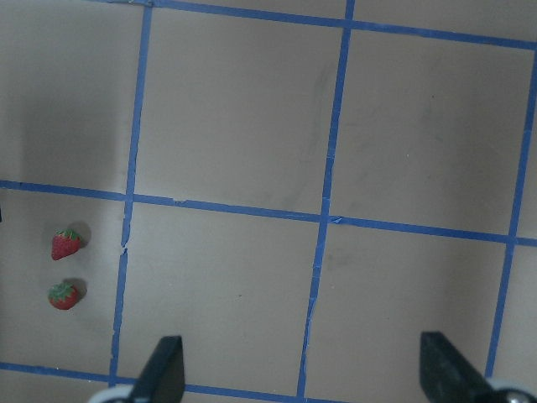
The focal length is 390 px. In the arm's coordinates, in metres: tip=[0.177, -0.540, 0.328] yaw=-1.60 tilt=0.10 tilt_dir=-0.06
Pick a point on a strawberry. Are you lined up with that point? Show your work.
Strawberry: pixel (65, 241)
Where the gripper would land: (282, 247)
Gap right in the picture ~ -0.256 m
Gap up in the picture ~ 0.017 m
Picture right, in the arm's axes = (cos(yaw), sin(yaw)) = (cos(-1.60), sin(-1.60)) = (-0.029, -1.000)
Picture up, in the arm's axes = (-sin(yaw), cos(yaw)) = (1.000, -0.029)
Move = gap right * picture right + gap up * picture up = -0.256 * (-0.029, -1.000) + 0.017 * (1.000, -0.029) = (0.024, 0.256) m
Goal = tip + move = (0.177, -0.540) + (0.024, 0.256) = (0.201, -0.284) m
Distance to move = sqrt(0.024**2 + 0.256**2) = 0.257 m
Lined up (within 0.02 m)? 0.257 >= 0.02, so no
